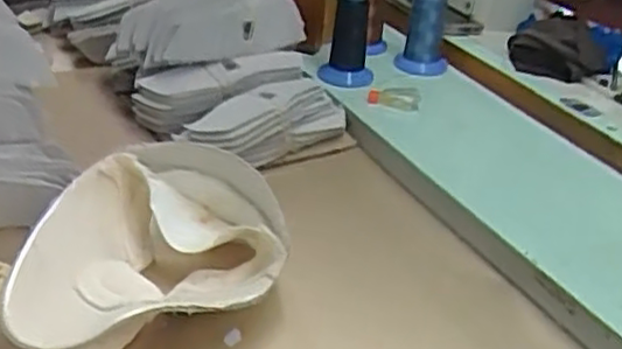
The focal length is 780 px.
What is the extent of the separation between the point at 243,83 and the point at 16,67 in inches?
9.06

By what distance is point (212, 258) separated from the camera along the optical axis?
67.2cm

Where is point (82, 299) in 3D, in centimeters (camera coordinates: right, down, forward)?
(-17.2, 9.4, 58.6)

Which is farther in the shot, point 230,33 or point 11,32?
point 230,33

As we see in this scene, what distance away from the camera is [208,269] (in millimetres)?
671

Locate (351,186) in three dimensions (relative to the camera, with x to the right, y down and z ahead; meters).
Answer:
(0.044, 0.013, 0.842)

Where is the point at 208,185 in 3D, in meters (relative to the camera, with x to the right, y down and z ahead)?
(-0.092, 0.009, 0.701)

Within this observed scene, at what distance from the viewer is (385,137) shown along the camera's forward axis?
0.92 meters

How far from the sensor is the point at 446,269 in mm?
721

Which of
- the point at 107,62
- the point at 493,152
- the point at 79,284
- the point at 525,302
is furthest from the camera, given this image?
the point at 107,62

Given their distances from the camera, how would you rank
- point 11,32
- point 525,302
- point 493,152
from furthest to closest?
1. point 493,152
2. point 11,32
3. point 525,302

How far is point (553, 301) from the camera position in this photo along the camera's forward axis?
65.4 cm

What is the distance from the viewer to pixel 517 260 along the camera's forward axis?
0.69 metres

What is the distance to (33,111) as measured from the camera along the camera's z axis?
758 mm

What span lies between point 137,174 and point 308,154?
23.9cm

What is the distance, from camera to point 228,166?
684 millimetres

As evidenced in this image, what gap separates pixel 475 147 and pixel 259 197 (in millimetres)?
301

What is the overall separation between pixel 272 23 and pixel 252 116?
13.1 cm

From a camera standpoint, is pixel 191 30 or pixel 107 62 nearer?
pixel 191 30

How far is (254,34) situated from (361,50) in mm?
182

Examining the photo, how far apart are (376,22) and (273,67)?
22.7 cm

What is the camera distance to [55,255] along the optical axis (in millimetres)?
610

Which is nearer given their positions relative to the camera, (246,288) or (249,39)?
(246,288)
